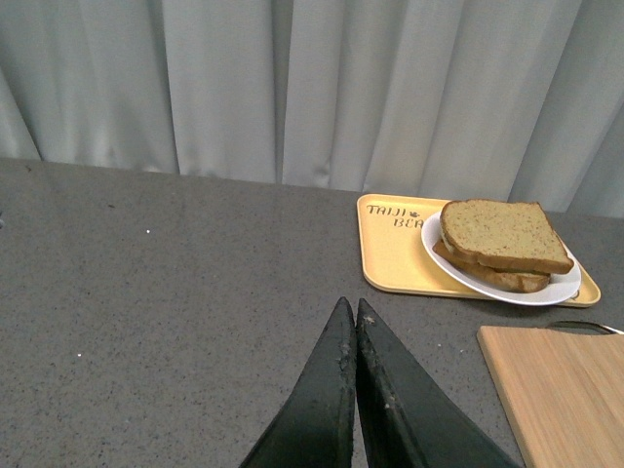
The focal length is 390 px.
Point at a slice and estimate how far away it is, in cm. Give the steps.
Location: (488, 233)
Edges: (441, 228), (559, 239)
Span in pixels = sqrt((559 - 441)**2 + (239 - 228)**2) = 119 px
Physical span ~ 14.8 cm
Depth = focal length * physical span / span in pixels = 390 * 14.8 / 119 = 48.5 cm
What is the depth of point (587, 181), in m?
0.670
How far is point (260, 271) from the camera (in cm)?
50.0
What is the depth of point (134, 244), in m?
0.530
